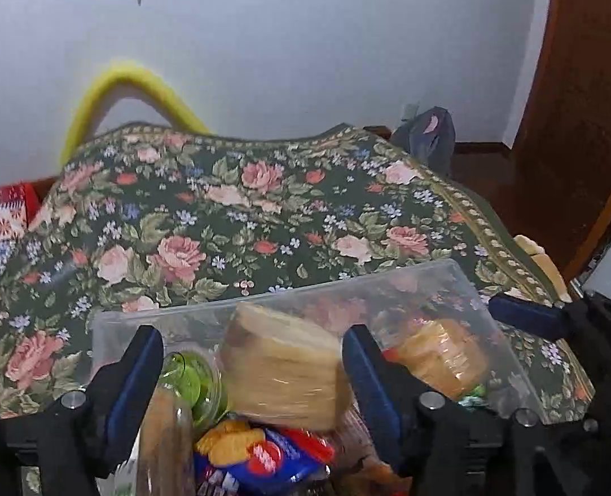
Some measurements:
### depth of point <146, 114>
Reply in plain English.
In camera coordinates, point <146, 114> has a depth of 113.5 centimetres.

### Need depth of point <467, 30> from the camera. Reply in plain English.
The distance from the camera to point <467, 30> is 132.5 centimetres.

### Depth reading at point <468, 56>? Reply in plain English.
From where the picture was taken, point <468, 56> is about 143.5 centimetres away.

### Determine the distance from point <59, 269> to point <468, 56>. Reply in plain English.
A straight line from point <59, 269> to point <468, 56> would be 187.8 centimetres long.

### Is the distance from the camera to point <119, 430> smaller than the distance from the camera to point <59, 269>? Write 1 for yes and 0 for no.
1

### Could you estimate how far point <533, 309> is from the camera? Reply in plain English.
Seen from the camera, point <533, 309> lies at a depth of 16.6 centimetres.

